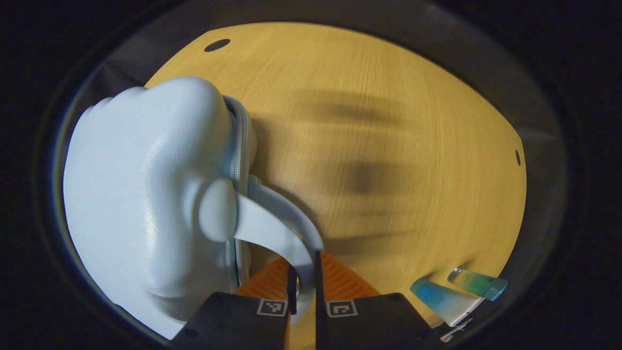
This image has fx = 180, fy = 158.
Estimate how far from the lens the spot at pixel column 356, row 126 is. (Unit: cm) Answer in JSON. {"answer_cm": 19.9}
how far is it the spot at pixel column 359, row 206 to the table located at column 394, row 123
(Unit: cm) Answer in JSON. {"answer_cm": 13.6}
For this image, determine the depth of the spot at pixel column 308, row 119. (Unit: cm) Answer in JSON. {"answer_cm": 19.8}
